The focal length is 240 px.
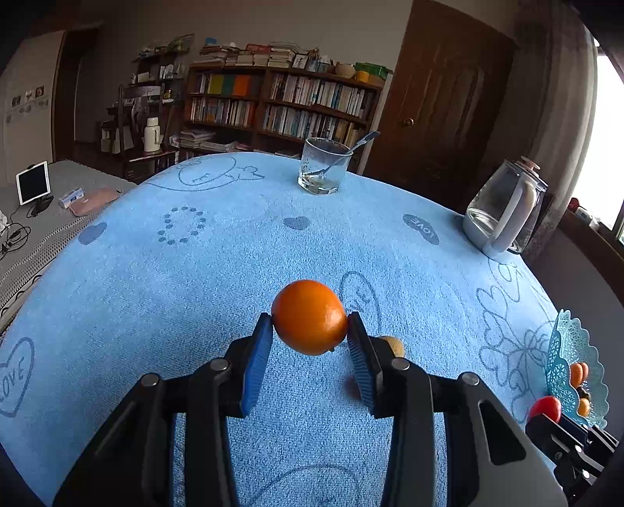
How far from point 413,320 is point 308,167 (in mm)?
262

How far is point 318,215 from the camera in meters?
0.301

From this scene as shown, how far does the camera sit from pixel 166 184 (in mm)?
270

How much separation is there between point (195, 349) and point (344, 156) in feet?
1.002

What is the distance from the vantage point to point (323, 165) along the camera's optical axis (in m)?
0.337

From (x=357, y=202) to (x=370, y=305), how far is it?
0.679ft

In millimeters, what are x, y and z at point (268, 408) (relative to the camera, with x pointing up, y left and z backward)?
(-91, 25, -123)

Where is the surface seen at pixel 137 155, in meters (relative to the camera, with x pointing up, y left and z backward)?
(0.731, 1.240, -1.286)

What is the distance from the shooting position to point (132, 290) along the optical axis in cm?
14.9

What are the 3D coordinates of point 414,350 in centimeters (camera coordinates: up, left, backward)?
(-7.9, -9.0, -17.9)

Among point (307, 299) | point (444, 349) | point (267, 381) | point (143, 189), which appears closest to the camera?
point (307, 299)

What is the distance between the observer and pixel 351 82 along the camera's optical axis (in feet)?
4.134

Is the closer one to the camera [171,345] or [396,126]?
[171,345]

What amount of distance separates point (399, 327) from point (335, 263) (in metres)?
0.088

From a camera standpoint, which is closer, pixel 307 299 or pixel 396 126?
pixel 307 299

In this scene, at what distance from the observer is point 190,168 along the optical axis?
322 millimetres

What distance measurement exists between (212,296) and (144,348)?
0.067 meters

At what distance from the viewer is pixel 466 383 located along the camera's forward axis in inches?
2.44

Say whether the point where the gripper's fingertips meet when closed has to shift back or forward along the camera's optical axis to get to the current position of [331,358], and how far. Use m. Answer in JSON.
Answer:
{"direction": "forward", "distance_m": 0.030}

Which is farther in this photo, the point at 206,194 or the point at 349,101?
the point at 349,101

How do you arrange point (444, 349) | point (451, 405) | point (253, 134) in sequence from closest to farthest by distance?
point (451, 405) → point (444, 349) → point (253, 134)

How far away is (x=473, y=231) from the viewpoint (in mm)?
378

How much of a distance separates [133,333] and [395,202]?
1.394 feet

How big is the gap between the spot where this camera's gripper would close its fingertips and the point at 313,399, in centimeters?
5.7

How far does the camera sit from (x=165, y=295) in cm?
15.8

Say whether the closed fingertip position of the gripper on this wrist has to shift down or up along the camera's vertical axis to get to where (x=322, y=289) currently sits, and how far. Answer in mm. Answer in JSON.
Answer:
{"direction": "up", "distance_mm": 18}

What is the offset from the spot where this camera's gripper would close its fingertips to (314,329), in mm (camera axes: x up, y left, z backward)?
(1, -3, 22)
